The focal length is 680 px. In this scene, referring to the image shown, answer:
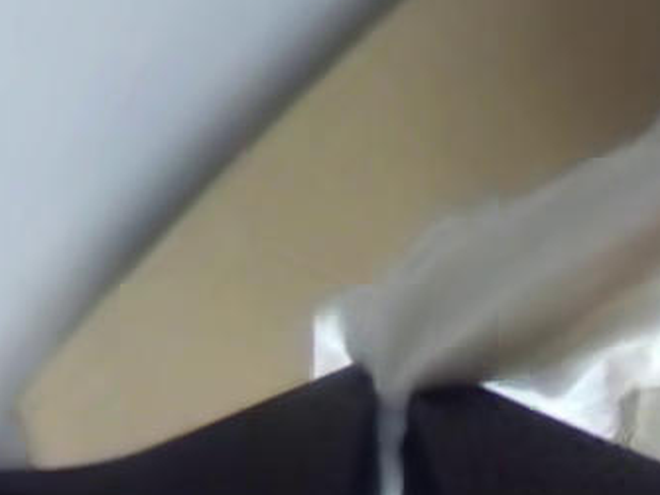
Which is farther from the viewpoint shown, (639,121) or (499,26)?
(499,26)

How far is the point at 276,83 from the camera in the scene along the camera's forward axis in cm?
76.0

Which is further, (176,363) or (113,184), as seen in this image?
(113,184)

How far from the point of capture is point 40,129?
0.67 m

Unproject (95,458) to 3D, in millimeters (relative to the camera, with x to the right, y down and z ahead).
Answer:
(-192, 173, 514)

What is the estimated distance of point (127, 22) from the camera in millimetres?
639

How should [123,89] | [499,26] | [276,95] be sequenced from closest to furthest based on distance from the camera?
[499,26], [123,89], [276,95]

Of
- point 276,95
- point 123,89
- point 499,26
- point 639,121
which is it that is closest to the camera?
point 639,121

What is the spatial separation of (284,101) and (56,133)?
0.873ft

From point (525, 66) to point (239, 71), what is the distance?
14.96 inches

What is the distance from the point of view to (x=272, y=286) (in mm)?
484

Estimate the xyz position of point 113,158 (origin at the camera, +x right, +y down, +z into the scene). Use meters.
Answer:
(-0.244, -0.096, 0.732)

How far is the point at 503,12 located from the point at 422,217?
17.4cm

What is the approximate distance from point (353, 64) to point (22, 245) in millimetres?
463

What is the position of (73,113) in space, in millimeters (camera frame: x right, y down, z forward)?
(-274, -138, 677)

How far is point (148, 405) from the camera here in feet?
1.66

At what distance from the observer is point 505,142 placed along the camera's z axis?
16.82 inches

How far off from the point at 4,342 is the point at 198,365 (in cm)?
47.4

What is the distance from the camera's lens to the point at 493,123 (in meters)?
0.44

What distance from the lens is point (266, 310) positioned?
47.8 centimetres

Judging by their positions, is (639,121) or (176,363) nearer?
(639,121)

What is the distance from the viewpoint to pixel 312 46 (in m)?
0.75

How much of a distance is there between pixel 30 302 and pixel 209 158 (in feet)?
0.97
